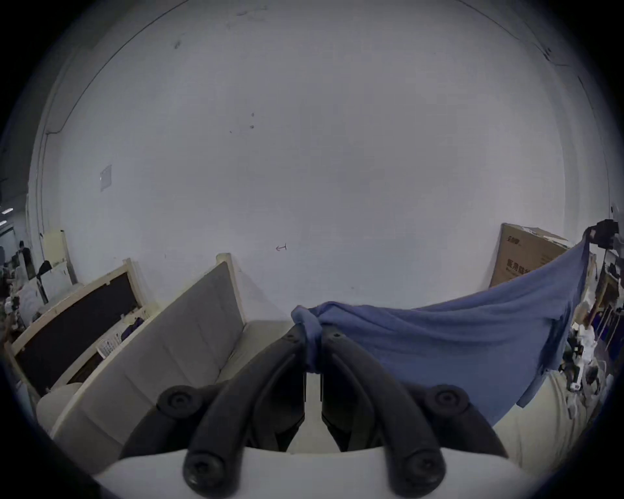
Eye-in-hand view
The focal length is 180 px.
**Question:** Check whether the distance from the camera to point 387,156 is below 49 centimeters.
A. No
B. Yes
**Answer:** A.

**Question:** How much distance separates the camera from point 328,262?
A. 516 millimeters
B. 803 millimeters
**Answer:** B.

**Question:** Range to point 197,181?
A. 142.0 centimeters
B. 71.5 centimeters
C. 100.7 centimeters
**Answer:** B.

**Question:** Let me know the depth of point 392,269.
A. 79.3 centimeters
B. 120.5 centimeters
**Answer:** A.

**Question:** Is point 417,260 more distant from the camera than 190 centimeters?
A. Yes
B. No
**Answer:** B.

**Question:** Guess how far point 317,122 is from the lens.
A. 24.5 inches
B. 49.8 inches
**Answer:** A.

